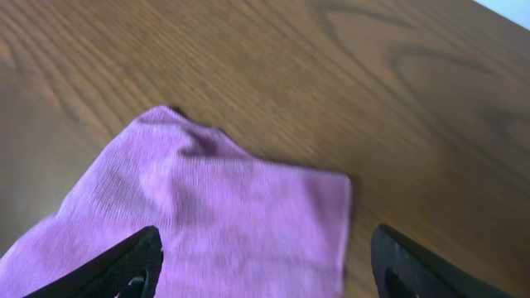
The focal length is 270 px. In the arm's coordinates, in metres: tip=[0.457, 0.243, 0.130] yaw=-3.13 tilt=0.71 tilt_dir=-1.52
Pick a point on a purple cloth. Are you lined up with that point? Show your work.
Purple cloth: pixel (247, 213)
Where the gripper would land, going straight down: (267, 233)
Offset right in the picture ≈ -0.017 m
Offset up in the picture ≈ 0.015 m
Picture right, in the arm's axes = (cos(yaw), sin(yaw)) = (cos(-3.13), sin(-3.13)) = (-1.000, -0.012)
Picture up, in the arm's axes = (-sin(yaw), cos(yaw)) = (0.012, -1.000)
Move = offset right * picture right + offset up * picture up = -0.017 * (-1.000, -0.012) + 0.015 * (0.012, -1.000) = (0.017, -0.015) m
New position = tip + move = (0.457, 0.243) + (0.017, -0.015) = (0.474, 0.228) m
Length of the move = sqrt(0.017^2 + (-0.015)^2) = 0.023 m
Lined up (within 0.02 m)? 0.023 >= 0.02, so no
